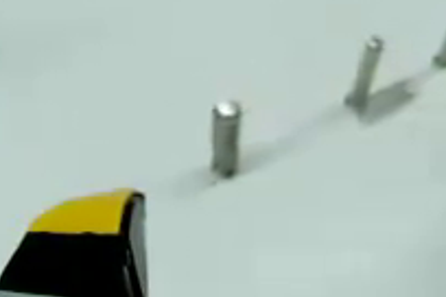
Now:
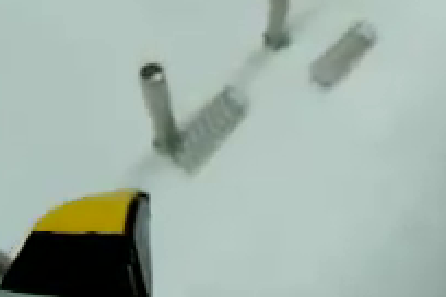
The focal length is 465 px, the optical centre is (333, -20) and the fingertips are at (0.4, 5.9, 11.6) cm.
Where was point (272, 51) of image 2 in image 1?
[437, 68]
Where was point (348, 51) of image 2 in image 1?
out of view
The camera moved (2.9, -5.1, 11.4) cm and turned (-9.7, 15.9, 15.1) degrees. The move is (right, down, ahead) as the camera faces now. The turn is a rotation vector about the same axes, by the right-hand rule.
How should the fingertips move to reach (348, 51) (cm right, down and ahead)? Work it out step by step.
Same point in image 1: out of view, so can't triangulate
Depth by eye ≈ 27.9 cm
Right of the camera = (x - centre x) * depth / focal length = (348 - 333) * 27.9 / 465 = 0.9 cm
Down from the camera = (y - centre y) * depth / focal length = (51 - (-20)) * 27.9 / 465 = 4.3 cm
From the fingertips = (right, down, depth) - fingertips = (0.9, 4.3, 27.9) - (0.4, 5.9, 11.6) = (0.5, -1.6, 16.3) cm
Between the fingers? no
